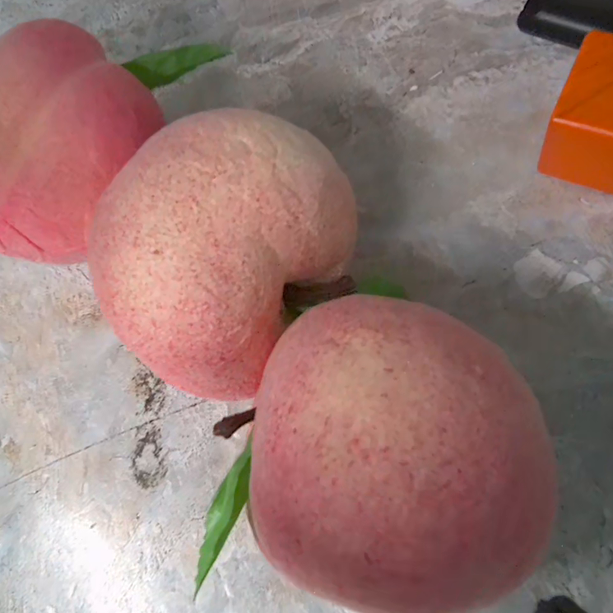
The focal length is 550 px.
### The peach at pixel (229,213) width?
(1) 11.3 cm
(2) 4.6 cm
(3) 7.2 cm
(3) 7.2 cm

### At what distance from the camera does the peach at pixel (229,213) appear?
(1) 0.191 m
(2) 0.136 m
(2) 0.136 m

